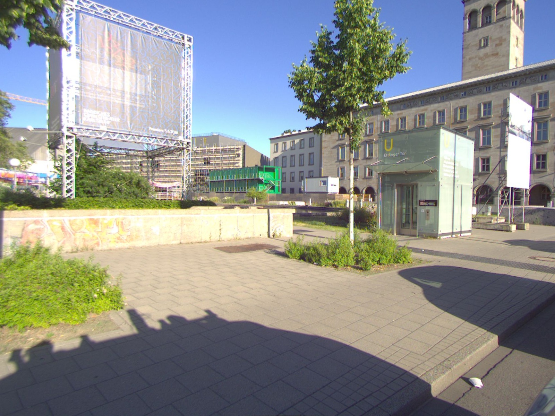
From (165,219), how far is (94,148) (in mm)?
9381

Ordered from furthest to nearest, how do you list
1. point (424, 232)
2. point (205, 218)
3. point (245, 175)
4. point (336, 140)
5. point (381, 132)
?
point (245, 175) → point (336, 140) → point (381, 132) → point (424, 232) → point (205, 218)

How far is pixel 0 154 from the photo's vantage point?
6216cm

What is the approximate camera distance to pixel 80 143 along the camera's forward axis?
16.2m

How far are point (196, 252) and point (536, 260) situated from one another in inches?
329

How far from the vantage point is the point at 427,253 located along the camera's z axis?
29.6 feet

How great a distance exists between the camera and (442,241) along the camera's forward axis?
11.7m

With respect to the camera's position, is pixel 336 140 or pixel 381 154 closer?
pixel 381 154

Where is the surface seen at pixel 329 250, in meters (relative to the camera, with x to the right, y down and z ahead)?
(1.11, 0.88, 7.33)

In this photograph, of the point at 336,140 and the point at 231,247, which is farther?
the point at 336,140

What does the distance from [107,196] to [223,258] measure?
9.63 m

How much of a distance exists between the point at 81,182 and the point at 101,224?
808 centimetres

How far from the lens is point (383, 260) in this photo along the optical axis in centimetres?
753

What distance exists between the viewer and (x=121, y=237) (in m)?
8.62

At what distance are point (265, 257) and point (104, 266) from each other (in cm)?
316

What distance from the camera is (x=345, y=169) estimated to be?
7300 cm

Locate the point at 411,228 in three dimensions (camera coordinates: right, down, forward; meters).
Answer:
(5.72, 0.85, 14.46)

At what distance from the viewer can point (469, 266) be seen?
741 centimetres

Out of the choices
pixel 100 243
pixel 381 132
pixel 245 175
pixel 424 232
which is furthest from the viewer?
pixel 245 175

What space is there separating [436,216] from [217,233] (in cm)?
847

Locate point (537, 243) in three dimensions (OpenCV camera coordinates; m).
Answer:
(9.05, 1.20, 11.67)

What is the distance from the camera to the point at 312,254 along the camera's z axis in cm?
758

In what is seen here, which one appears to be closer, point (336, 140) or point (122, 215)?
point (122, 215)
